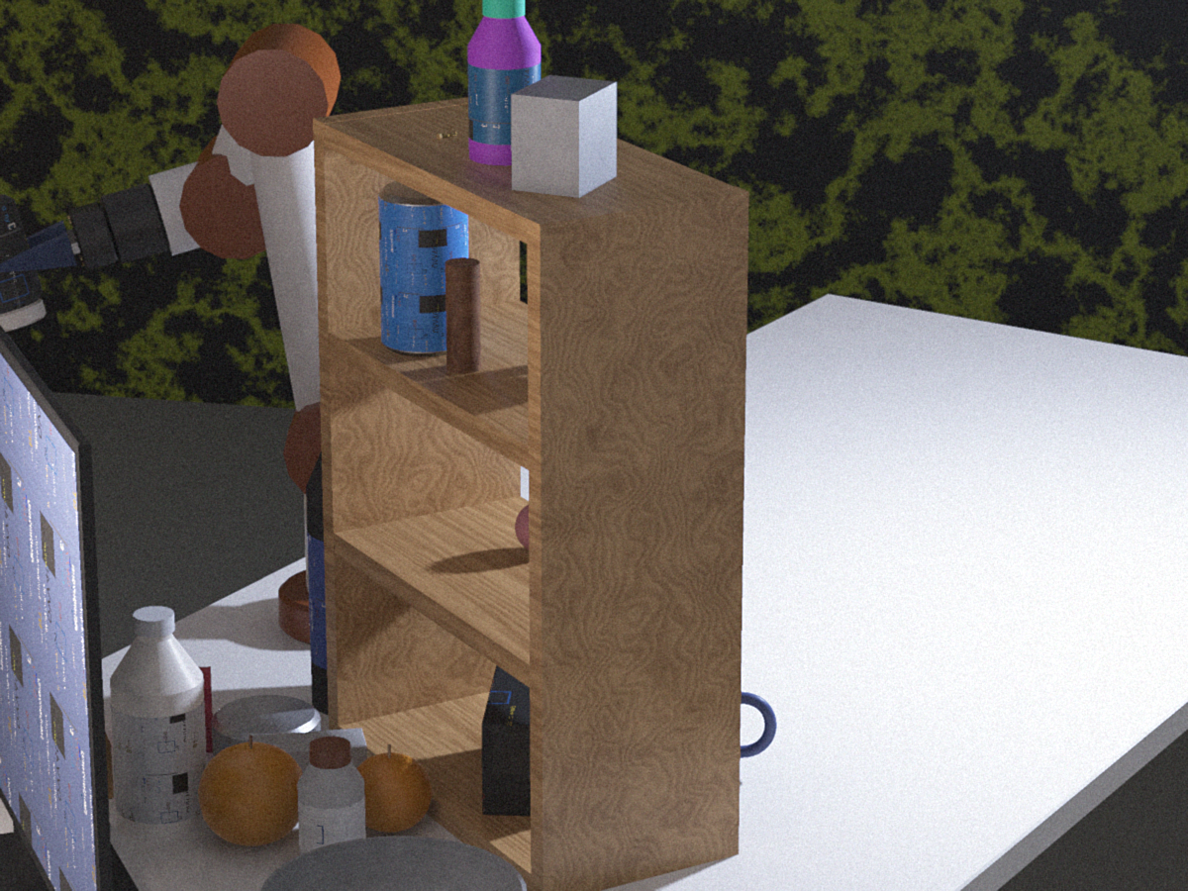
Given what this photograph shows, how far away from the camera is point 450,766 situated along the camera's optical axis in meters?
2.736

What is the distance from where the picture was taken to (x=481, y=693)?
9.422 feet

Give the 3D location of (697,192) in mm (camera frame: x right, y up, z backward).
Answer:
(72, 175, -2462)

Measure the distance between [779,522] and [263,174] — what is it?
0.661m

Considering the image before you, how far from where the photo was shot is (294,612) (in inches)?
118.54

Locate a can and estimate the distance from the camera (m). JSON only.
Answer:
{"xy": [416, 268], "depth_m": 2.619}

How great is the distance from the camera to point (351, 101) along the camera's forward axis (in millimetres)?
6070

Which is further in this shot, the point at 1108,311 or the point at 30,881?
the point at 1108,311

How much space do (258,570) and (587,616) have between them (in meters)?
3.078

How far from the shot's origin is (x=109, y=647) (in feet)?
17.169

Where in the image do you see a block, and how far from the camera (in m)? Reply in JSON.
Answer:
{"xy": [563, 136], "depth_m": 2.441}

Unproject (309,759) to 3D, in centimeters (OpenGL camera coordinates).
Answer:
(-21.6, -23.9, -270.0)

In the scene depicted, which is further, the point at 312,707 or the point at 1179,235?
the point at 1179,235

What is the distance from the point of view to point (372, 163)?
258.9 centimetres

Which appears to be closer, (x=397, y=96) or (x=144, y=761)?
(x=144, y=761)

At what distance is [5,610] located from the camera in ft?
7.952

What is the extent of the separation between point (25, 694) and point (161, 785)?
26.5cm

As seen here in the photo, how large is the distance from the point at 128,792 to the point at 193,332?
3674 mm

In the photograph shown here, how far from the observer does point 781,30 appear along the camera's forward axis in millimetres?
5873
